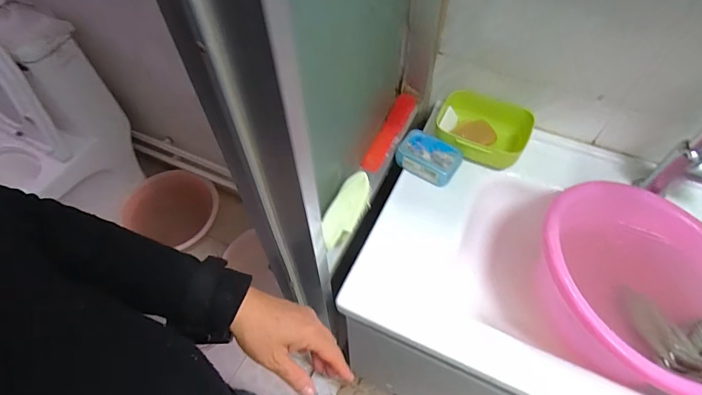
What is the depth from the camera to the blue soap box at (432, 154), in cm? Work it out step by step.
Edges: (399, 142), (455, 172)
Real span across the line of sight ≈ 11.4 cm
Apparent span = √((455 − 399)² + (172 − 142)²) = 64 px
Focal length ≈ 400 px
Distance = focal length × real span / apparent span = 400 × 11.4 / 64 = 71.2 cm
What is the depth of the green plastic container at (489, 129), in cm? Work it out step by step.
Edges: (437, 113), (526, 144)
Real span across the line of sight ≈ 17.6 cm
Apparent span = √((526 − 437)² + (144 − 113)²) = 94 px
Distance = focal length × real span / apparent span = 400 × 17.6 / 94 = 74.9 cm
